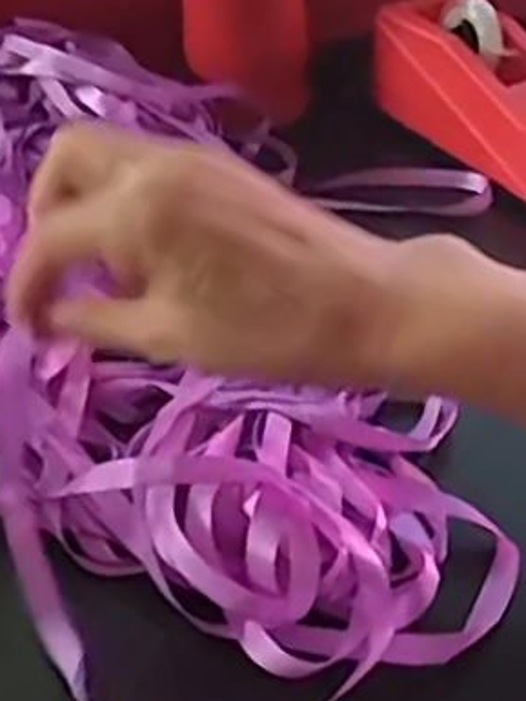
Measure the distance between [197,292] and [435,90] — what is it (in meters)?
0.334

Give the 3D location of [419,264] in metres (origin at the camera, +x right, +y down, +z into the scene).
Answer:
(0.048, -0.026, 0.333)

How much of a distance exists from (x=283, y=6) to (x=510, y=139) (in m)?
0.165

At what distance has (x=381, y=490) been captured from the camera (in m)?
0.408

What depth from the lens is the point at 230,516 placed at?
0.368 m

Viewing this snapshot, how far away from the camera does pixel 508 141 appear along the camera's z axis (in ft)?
1.888

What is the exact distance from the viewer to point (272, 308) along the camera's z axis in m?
0.323

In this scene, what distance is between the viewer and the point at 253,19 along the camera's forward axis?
2.121 ft

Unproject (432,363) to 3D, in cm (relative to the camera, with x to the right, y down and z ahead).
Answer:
(5.0, 0.4, 32.4)

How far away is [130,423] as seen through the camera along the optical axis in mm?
463

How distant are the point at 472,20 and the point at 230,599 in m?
0.382

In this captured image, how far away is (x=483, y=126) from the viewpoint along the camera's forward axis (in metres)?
0.589

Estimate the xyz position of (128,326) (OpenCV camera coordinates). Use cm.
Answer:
(-4.3, -0.8, 35.0)

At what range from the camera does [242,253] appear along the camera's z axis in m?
0.324

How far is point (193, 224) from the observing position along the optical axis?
325 mm

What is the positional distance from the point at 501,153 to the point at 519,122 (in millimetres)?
21

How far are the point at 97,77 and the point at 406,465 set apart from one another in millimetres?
284
